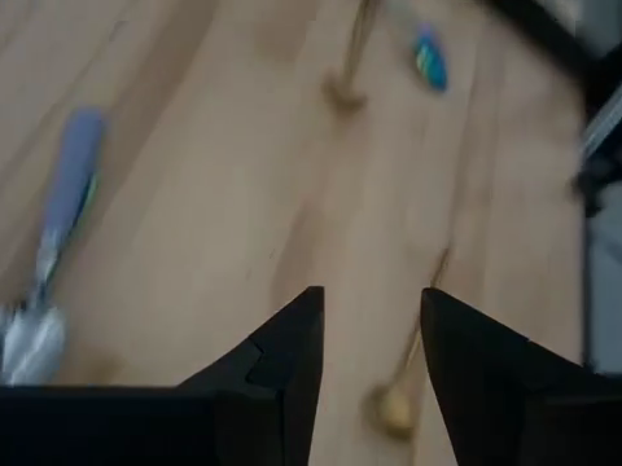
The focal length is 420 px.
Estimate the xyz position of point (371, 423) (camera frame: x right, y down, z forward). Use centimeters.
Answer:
(4.2, 13.4, 29.0)

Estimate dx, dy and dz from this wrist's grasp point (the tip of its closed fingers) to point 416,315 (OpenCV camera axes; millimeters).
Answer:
(68, 47, 226)

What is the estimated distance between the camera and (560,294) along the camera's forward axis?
1.413ft

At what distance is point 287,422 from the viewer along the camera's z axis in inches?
2.48

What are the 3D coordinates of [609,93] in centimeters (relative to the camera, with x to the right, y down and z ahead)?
(41.3, -19.3, 55.0)

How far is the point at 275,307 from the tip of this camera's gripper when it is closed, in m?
0.180

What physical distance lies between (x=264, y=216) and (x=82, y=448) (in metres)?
0.261

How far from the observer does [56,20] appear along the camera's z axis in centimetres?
26.6

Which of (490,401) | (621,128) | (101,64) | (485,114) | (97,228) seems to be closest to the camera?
(490,401)

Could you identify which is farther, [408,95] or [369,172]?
[408,95]

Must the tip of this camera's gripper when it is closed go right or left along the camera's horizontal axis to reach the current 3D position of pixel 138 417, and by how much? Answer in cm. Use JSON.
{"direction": "left", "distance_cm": 3.2}

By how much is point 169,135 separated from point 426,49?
0.274 m

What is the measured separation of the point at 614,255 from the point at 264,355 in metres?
2.653

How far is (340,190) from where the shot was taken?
0.332 meters

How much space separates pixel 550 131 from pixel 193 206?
45.6 centimetres

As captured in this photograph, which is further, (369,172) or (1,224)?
(369,172)

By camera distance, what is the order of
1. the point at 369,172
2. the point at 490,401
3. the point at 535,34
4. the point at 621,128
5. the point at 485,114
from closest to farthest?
the point at 490,401 < the point at 369,172 < the point at 485,114 < the point at 535,34 < the point at 621,128

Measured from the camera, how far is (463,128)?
427mm

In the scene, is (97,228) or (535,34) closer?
(97,228)

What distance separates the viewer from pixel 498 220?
41.4 cm

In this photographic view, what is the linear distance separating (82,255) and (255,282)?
0.101 metres

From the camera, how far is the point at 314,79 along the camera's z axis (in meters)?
0.351

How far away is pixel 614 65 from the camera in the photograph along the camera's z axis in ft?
1.766

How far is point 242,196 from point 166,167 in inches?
2.03

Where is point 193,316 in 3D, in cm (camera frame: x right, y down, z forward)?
(-7.0, 5.0, 25.5)

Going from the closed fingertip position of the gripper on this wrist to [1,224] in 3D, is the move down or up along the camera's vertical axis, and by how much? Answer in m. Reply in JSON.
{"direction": "up", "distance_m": 0.024}

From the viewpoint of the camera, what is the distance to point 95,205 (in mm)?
247
